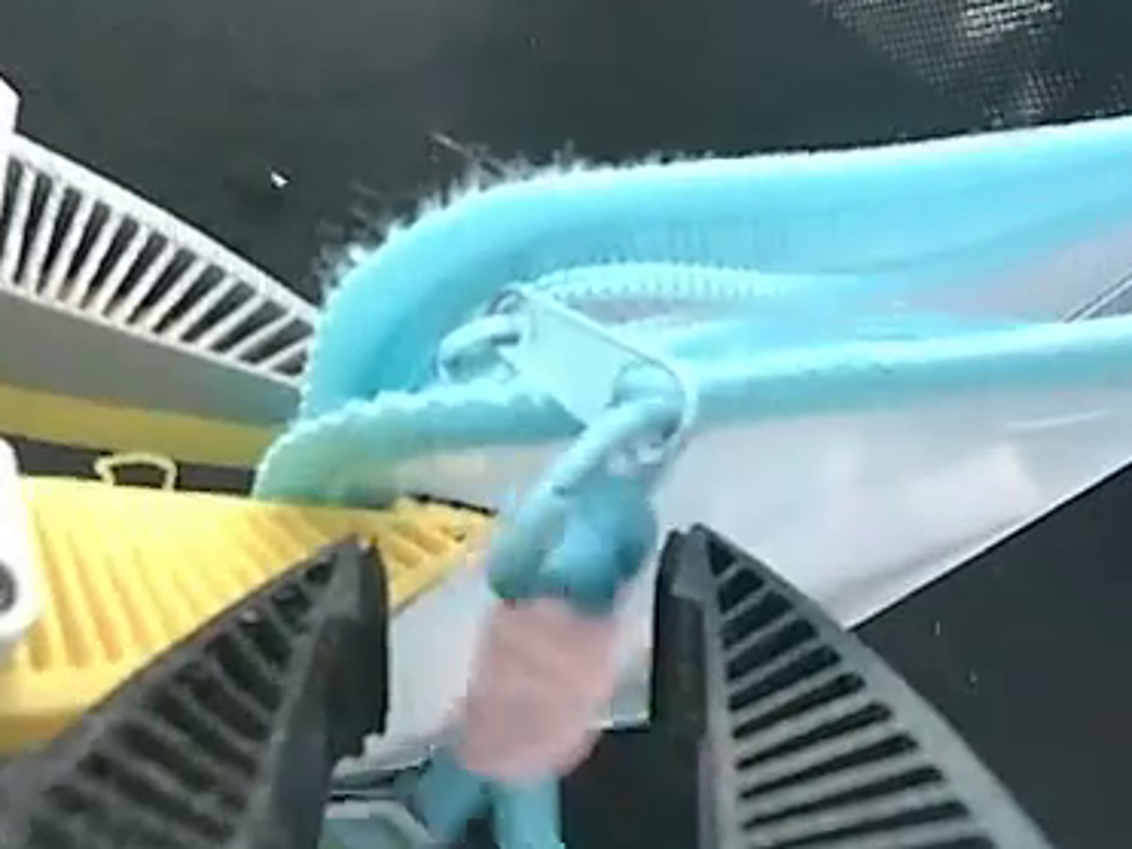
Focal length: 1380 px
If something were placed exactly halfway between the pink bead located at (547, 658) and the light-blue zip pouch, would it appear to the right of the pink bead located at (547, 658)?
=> Yes.
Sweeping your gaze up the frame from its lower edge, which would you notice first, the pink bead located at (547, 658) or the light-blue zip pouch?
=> The pink bead.
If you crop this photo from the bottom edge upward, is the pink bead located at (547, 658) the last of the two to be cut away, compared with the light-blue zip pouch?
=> No.
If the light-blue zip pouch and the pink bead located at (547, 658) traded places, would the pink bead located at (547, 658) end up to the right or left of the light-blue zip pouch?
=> Right.
